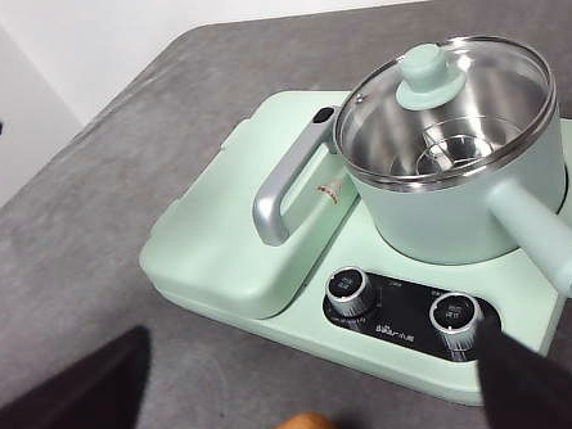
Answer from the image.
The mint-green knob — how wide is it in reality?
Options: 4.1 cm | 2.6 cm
4.1 cm
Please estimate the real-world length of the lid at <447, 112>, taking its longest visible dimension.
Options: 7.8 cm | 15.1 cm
15.1 cm
